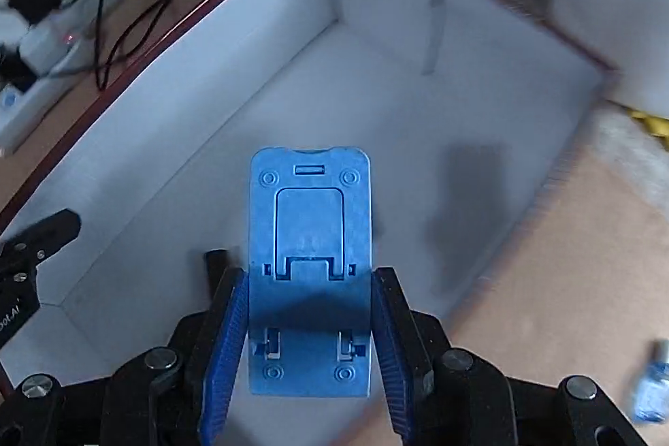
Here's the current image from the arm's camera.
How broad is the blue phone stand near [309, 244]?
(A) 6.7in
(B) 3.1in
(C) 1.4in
(C)
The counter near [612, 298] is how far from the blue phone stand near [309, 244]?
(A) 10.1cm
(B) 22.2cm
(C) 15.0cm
(B)
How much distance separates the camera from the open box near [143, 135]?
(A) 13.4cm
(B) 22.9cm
(B)
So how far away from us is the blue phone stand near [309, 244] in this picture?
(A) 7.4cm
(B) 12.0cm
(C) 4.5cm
(B)
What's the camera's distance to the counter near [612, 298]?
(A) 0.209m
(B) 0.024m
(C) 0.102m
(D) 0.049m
(A)
